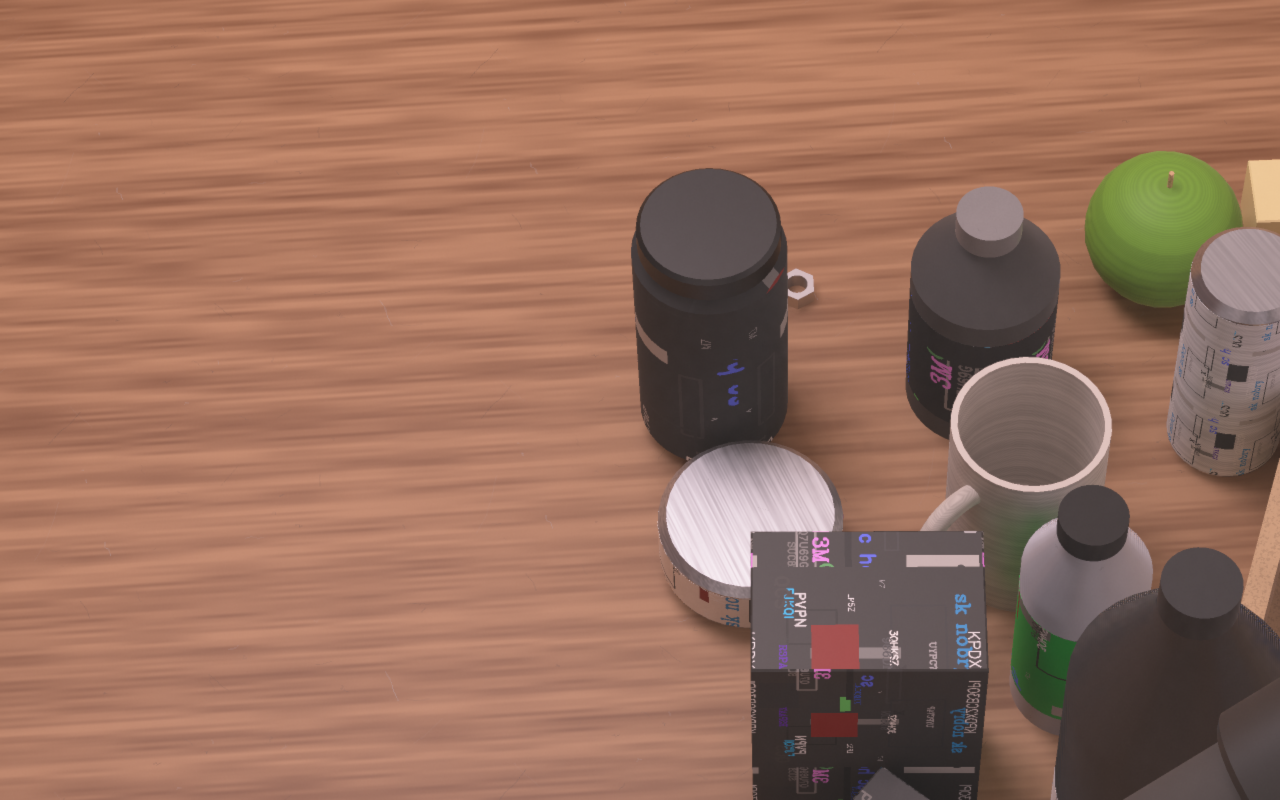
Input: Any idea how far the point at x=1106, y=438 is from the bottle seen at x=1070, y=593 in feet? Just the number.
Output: 0.3
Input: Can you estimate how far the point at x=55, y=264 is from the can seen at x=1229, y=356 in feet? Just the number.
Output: 1.9
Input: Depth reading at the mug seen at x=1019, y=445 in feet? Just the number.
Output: 5.5
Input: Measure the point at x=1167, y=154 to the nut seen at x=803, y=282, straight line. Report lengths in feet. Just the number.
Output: 0.6
